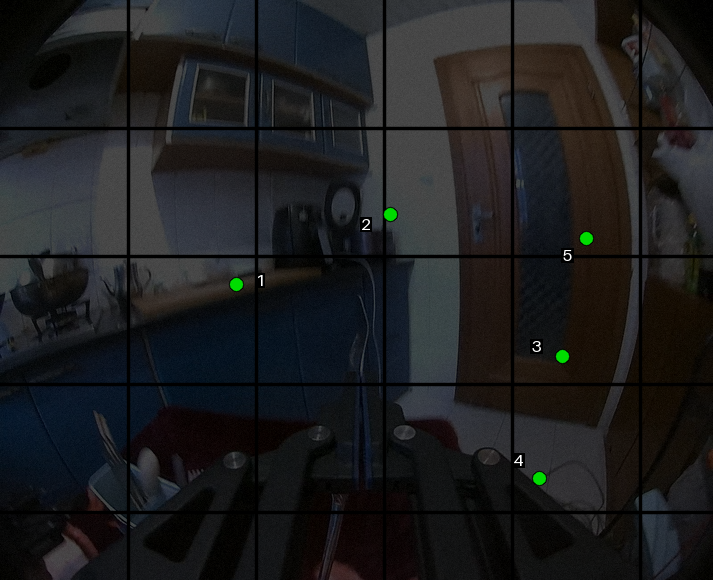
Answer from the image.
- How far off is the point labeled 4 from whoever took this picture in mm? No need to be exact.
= 755
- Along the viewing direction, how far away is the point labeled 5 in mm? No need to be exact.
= 838
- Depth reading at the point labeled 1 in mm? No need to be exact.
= 777
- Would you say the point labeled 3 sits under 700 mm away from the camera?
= Nope
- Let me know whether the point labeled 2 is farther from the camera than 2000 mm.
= Nope
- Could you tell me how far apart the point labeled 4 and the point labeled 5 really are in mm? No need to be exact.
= 1018
